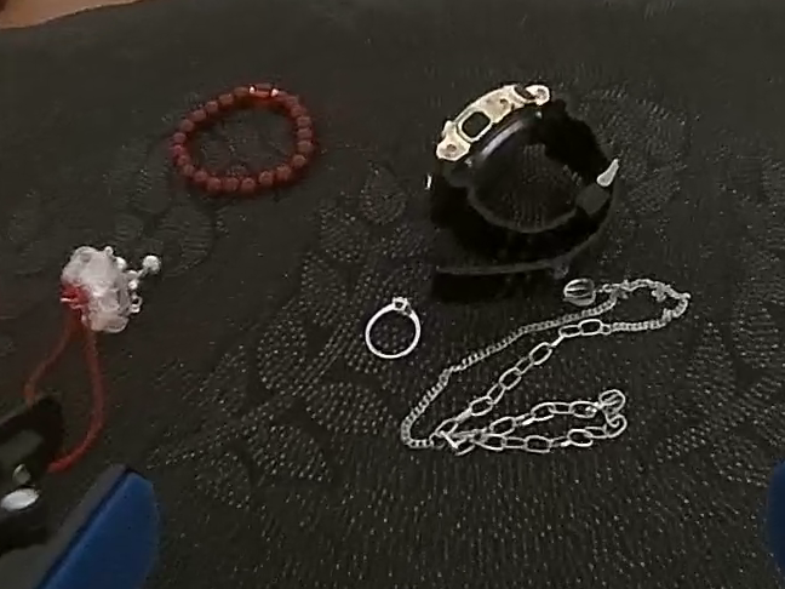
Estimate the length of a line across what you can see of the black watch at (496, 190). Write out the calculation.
Physical size: about 6.5 cm
Endpoints: (429, 193), (613, 187)
Size in the image = sqrt((613 - 429)^2 + (193 - 187)^2) = 184 px
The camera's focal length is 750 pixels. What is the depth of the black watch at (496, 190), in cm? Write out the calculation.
Distance from the camera = focal length * physical size / size in the image = 750 * 6.5 / 184 = 26.5 cm
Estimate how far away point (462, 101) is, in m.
0.325
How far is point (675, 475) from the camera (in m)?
0.217
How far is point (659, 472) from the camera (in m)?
0.219
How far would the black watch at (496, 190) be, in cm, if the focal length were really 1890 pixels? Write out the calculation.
Distance from the camera = focal length * physical size / size in the image = 1890 * 6.5 / 184 = 66.8 cm
